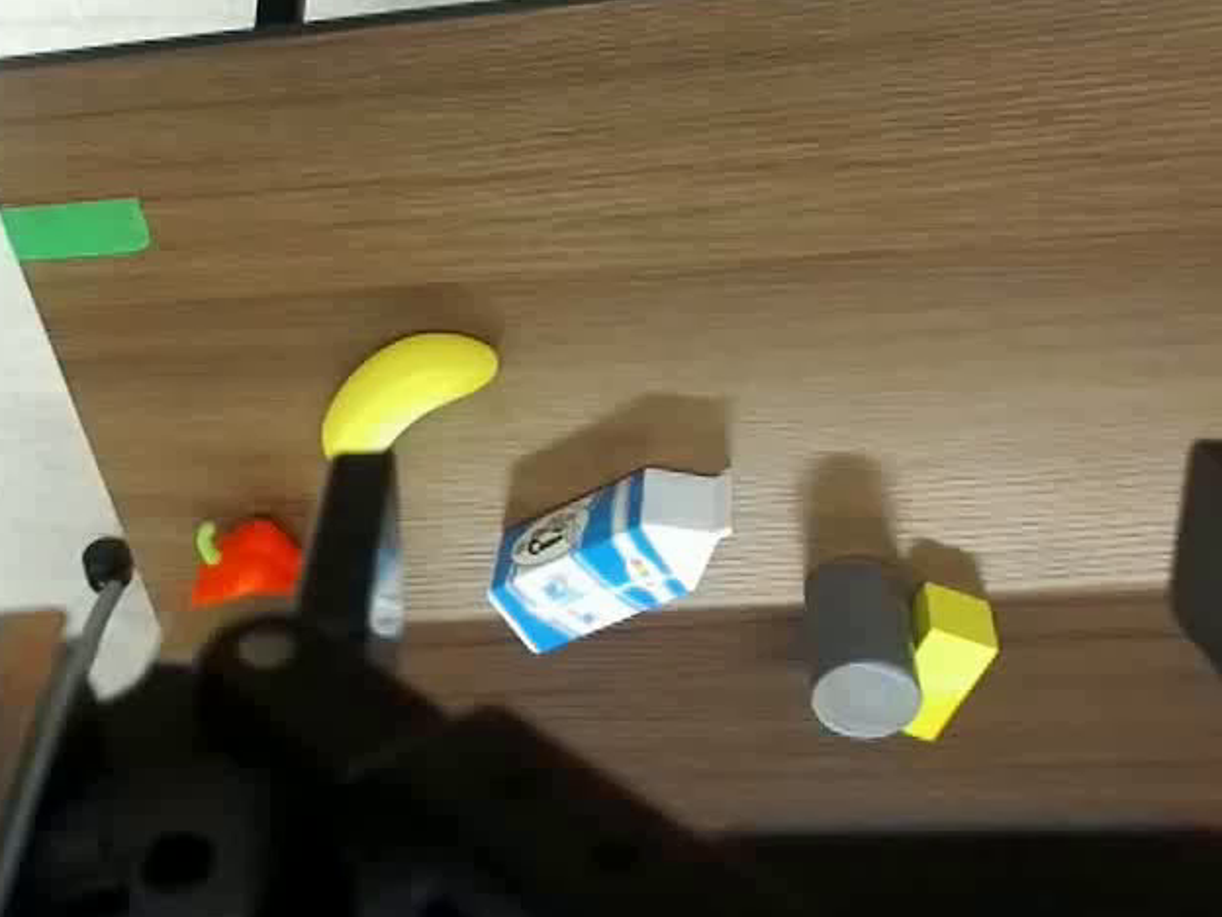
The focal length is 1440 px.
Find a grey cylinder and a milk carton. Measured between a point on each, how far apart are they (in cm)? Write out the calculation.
Grey cylinder: at (862, 694), depth ≈ 56.7 cm
Milk carton: at (602, 563), depth ≈ 57.8 cm
Gap in the image plane ≈ 11.4 cm
Depth gap = 57.8 − 56.7 = 1.1 cm
Total distance = √(gap in the image plane² + depth gap²) = √(11.4² + 1.1²) = 11.5 cm
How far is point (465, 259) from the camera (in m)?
0.563
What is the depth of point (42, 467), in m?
1.714
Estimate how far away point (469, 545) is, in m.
0.644
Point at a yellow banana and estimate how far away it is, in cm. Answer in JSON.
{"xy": [427, 367], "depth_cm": 56.5}
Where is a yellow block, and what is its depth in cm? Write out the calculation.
Position in the image: (950, 616)
Edges: (949, 719), (957, 590)
Span in pixels = √((957 − 949)² + (719 − 590)²) = 129 px
Actual span ≈ 5.4 cm
Distance = focal length × actual span ÷ span in pixels = 1440 × 5.4 ÷ 129 = 60.3 cm
